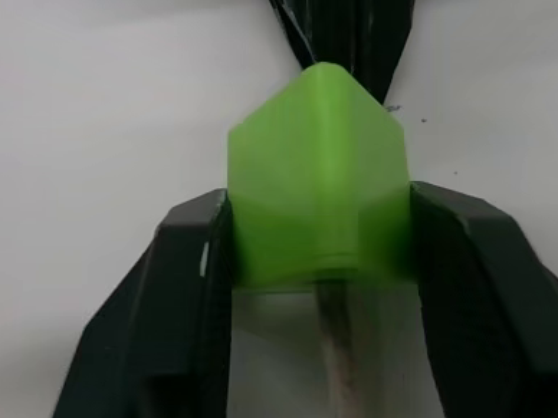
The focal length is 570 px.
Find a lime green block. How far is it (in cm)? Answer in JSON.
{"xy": [315, 178], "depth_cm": 7.7}
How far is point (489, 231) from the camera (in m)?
0.07
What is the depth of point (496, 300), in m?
0.06
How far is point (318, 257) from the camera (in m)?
0.07
